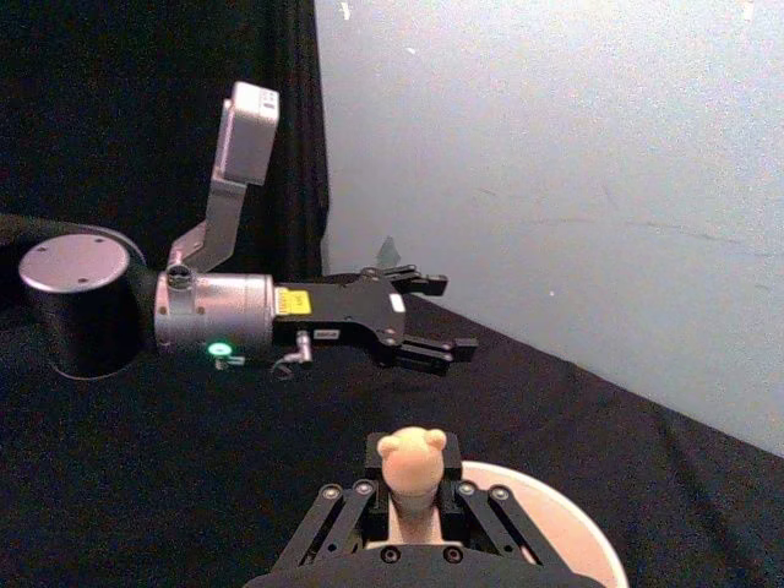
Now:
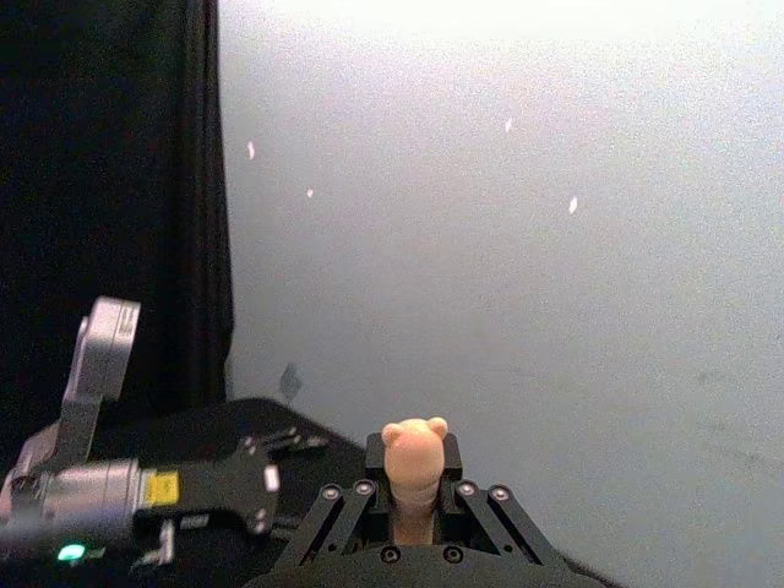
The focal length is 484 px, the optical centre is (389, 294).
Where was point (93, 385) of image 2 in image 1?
[240, 161]
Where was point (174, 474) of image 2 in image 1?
[304, 292]
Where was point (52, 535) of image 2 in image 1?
[204, 329]
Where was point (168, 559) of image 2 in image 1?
[307, 360]
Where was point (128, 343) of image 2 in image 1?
[272, 118]
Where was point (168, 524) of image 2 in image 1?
[303, 334]
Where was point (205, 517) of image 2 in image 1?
[335, 331]
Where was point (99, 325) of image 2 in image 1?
[243, 99]
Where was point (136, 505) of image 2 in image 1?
[274, 312]
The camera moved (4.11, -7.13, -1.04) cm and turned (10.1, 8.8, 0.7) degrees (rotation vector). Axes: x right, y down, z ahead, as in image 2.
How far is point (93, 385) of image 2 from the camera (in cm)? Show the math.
In image 1: (240, 161)
Lens distortion: small
Corrected for the turn = (240, 161) rotated by (-10.1, -8.8, -0.7) degrees = (159, 247)
Disparity in y = 247 - 385 = -138 px
Pixels from centre = 247 - 294 = -47 px
Depth = (focal length * move down - pixels from centre * move ahead) / disparity = (484 * (-7.13) - (-47) * (-1.04)) / (-138) = (-3450.92 - 48.88) / (-138) = -3499.8 / (-138) = 25.4 cm
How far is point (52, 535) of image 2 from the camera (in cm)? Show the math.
In image 1: (204, 329)
Lens distortion: small
Corrected for the turn = (204, 329) rotated by (-10.1, -8.8, -0.7) degrees = (106, 426)
Disparity in y = 426 - 535 = -109 px
Pixels from centre = 426 - 294 = 132 px
Depth = (focal length * move down - pixels from centre * move ahead) / disparity = (484 * (-7.13) - 132 * (-1.04)) / (-109) = (-3450.92 - (-137.28)) / (-109) = -3313.64 / (-109) = 30.4 cm
